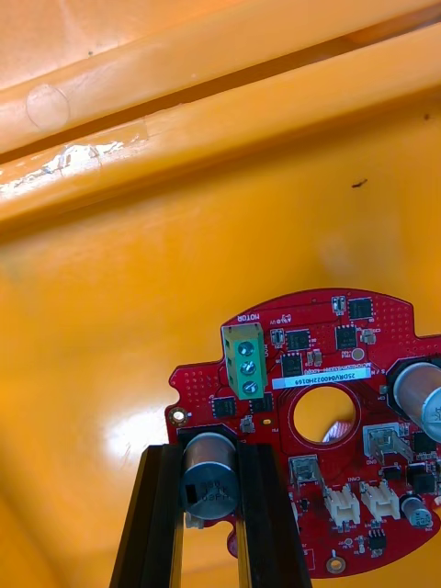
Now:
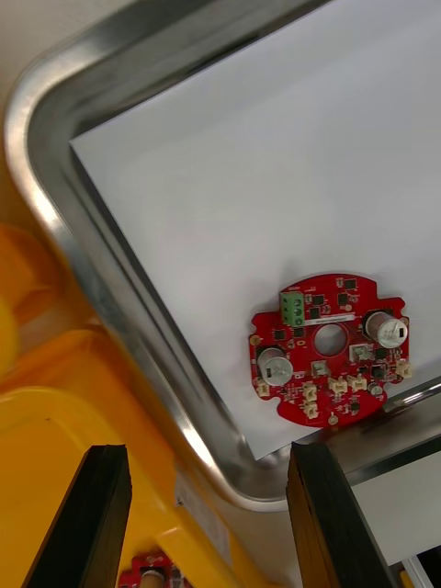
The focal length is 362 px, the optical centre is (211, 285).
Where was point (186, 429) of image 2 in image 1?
out of view
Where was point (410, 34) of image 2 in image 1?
out of view
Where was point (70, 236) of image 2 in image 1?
out of view
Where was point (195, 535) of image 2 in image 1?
out of view
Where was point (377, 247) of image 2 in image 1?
out of view
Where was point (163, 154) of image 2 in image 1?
out of view
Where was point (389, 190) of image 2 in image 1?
out of view
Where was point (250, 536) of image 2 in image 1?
out of view
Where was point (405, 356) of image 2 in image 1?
out of view
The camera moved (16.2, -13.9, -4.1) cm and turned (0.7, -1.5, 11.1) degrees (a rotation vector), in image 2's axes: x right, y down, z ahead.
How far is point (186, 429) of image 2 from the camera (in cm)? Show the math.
In image 1: out of view, so can't triangulate
Estimated depth ≈ 19.0 cm
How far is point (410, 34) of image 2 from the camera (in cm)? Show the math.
In image 1: out of view, so can't triangulate
Estimated depth ≈ 16.3 cm
